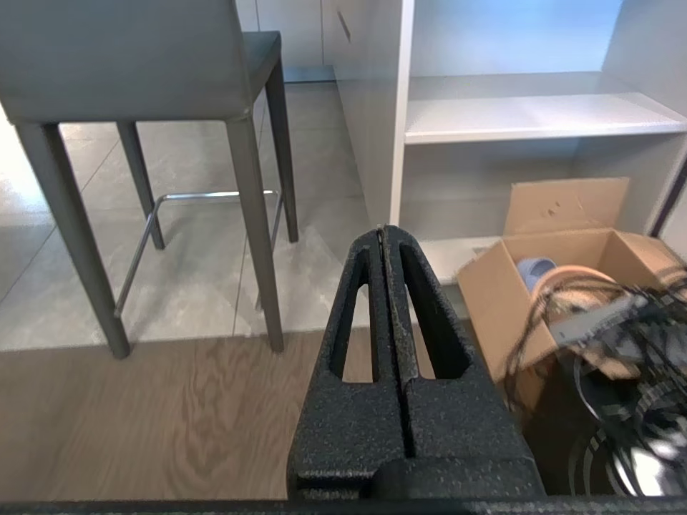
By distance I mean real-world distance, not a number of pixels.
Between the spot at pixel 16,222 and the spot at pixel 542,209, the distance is 63.0 inches.
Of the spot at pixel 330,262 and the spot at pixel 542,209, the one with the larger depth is the spot at pixel 330,262.
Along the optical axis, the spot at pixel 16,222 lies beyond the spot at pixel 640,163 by 18.8 inches.
